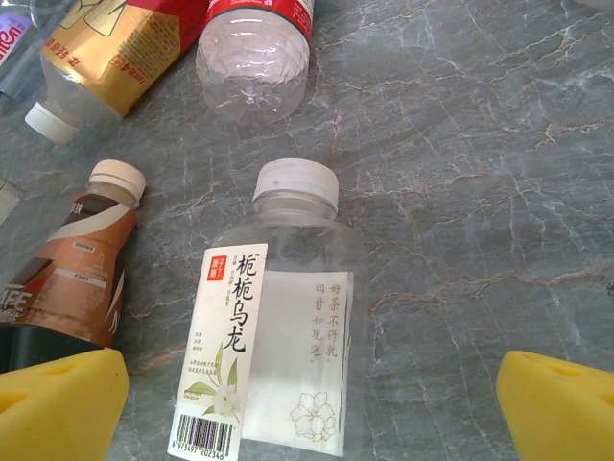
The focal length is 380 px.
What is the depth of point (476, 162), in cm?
18.2
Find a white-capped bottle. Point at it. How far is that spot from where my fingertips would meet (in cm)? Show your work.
Where the fingertips would meet: at (312, 368), depth ≈ 9.3 cm
White-capped bottle: at (252, 58), depth ≈ 20.0 cm
Ahead = object depth - fingertip depth = 20.0 - 9.3 = 10.7 cm
Right of the fingertips ≈ -3.1 cm
Down from the fingertips ≈ -12.6 cm
Distance = √(ahead² + right² + down²) = √(10.7² + (-3.1)² + (-12.6)²) = 16.8 cm
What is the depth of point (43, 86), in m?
0.365
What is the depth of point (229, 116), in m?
0.229
